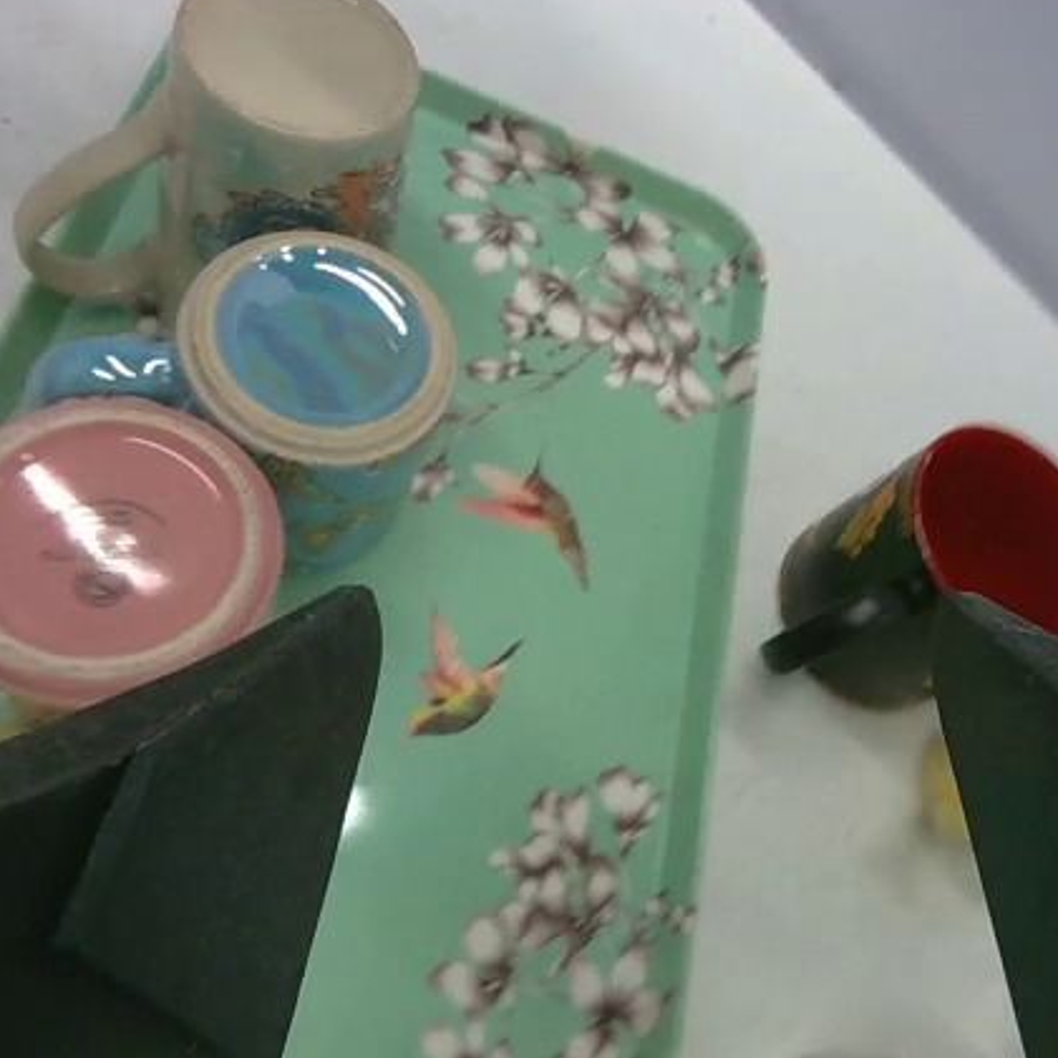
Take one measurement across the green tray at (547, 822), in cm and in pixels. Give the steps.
Physical size ≈ 15.0 cm
Edge pixels: (377, 589), (724, 637)
Size in the image = √((724 - 377)² + (637 - 589)²) = 350 px
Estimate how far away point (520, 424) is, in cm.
45.4
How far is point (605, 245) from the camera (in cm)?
51.7
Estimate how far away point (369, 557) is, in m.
0.400
